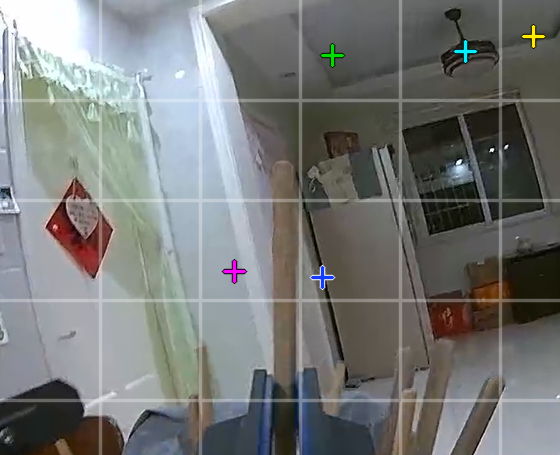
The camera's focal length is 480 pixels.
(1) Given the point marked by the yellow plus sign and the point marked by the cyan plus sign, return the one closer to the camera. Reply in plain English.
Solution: Of the point marked by the yellow plus sign and the point marked by the cyan plus sign, nearest the camera position is the point marked by the cyan plus sign.
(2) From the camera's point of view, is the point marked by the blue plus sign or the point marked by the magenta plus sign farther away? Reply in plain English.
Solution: Of the point marked by the magenta plus sign and the point marked by the blue plus sign, the one with the larger depth is the point marked by the blue plus sign.
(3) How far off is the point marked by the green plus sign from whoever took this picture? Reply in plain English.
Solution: The point marked by the green plus sign sits 12.7 ft from the camera.
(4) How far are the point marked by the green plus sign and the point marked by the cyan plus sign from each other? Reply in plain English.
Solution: A string stretched from the point marked by the green plus sign to the point marked by the cyan plus sign would measure 3.7 ft.
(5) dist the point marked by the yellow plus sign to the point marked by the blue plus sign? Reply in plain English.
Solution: The Euclidean distance from the point marked by the yellow plus sign to the point marked by the blue plus sign measures 10.3 ft.
